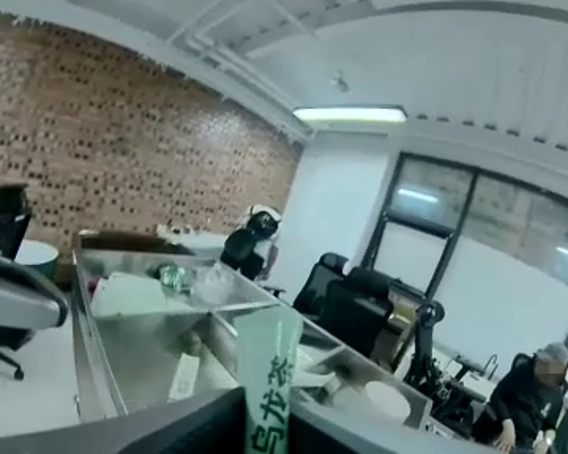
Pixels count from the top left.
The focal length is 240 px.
What's the straight distance from pixel (319, 139) over to the sachet at (267, 413)? Measure in feet. About 12.0 ft.
